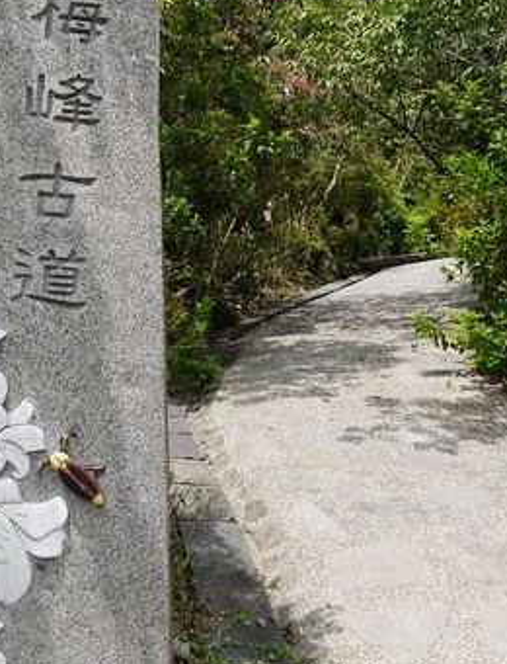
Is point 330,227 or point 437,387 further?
point 330,227

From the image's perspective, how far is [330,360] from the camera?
731 cm

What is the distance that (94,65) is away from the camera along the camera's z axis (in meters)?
2.30

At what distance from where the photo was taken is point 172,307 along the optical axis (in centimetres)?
634

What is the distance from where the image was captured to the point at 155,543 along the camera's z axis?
2280mm

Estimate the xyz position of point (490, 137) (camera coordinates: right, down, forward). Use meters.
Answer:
(1.69, -1.39, 6.67)

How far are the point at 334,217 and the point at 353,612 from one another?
8.91 meters

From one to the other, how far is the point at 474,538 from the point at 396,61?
364cm

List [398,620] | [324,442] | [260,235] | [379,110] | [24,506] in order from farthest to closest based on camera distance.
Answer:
1. [260,235]
2. [379,110]
3. [324,442]
4. [398,620]
5. [24,506]

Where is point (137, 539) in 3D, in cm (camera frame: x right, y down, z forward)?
(-28, 50, 227)

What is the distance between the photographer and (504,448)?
5345 millimetres

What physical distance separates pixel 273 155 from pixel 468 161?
2134 millimetres

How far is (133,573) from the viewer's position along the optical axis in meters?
2.26

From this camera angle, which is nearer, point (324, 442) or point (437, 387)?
point (324, 442)

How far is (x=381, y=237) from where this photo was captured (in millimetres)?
12941

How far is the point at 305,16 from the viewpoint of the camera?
719cm

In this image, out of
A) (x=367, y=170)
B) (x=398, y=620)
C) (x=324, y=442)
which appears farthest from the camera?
(x=367, y=170)

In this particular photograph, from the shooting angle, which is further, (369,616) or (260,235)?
(260,235)

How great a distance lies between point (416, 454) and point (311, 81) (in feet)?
13.3

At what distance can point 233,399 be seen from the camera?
20.8 feet

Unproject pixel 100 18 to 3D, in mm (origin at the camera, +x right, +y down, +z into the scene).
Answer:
(-384, -786, 2298)

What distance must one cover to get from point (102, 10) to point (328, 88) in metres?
5.59

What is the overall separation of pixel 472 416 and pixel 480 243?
119 cm
